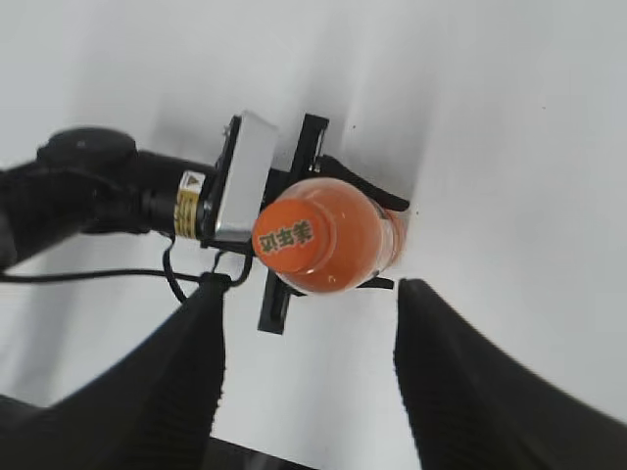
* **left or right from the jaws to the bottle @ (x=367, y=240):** right
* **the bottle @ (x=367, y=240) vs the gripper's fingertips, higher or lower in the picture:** higher
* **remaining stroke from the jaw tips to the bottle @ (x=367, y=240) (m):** 0.097
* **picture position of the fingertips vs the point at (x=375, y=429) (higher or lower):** higher
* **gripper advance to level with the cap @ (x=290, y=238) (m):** 0.069
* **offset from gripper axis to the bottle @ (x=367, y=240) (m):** right by 0.027 and down by 0.027
